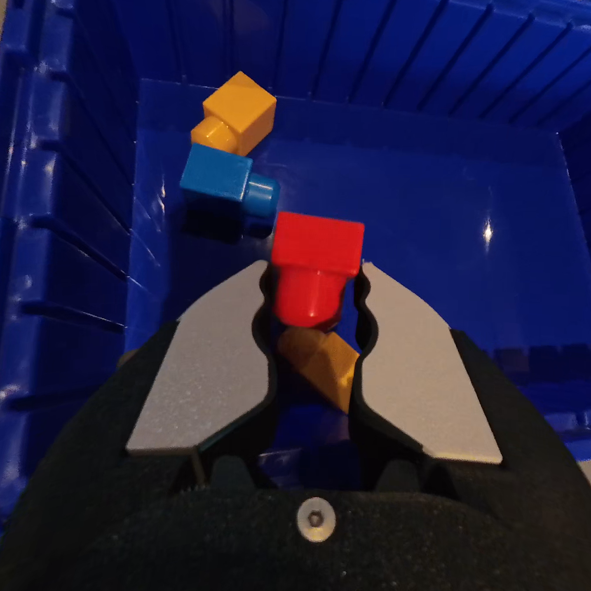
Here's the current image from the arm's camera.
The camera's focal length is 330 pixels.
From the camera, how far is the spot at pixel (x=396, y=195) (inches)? 10 in
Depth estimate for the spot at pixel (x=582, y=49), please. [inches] 9 in
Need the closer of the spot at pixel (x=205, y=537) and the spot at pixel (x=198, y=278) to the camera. the spot at pixel (x=205, y=537)
